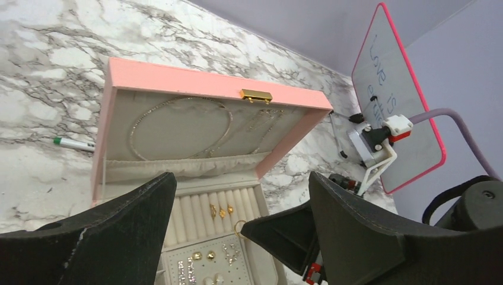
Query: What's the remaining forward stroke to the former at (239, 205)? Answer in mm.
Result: 97 millimetres.
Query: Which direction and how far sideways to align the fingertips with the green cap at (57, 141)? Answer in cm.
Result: 24.9 centimetres to the left.
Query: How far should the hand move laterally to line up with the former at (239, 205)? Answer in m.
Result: 0.013 metres to the left.
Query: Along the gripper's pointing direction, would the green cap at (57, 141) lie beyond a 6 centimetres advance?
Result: Yes.
